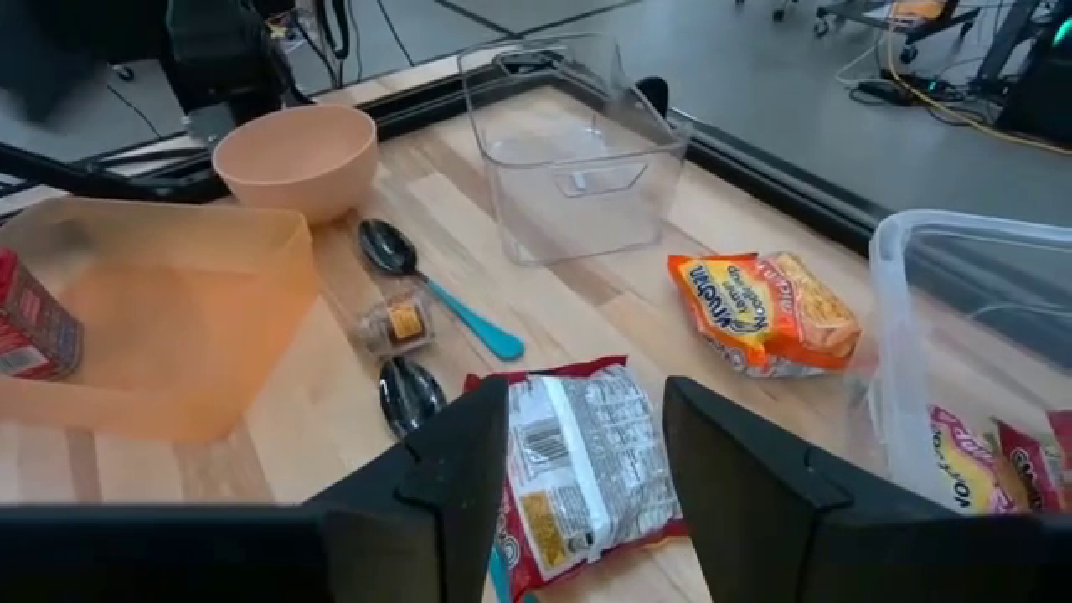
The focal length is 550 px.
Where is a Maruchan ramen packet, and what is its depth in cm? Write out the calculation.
Location: (590, 499)
Edge pixels: (543, 371), (591, 561)
Apparent span = sqrt((591 - 543)**2 + (561 - 371)**2) = 196 px
True span ~ 11.3 cm
Depth = focal length * true span / apparent span = 550 * 11.3 / 196 = 31.7 cm
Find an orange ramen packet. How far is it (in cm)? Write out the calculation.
Location: (776, 320)
Edge pixels: (694, 314), (853, 314)
Apparent span = 853 - 694 = 159 px
True span ~ 10.7 cm
Depth = focal length * true span / apparent span = 550 * 10.7 / 159 = 37.0 cm
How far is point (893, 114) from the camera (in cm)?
254.6
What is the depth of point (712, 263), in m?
0.422
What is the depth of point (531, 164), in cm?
40.4
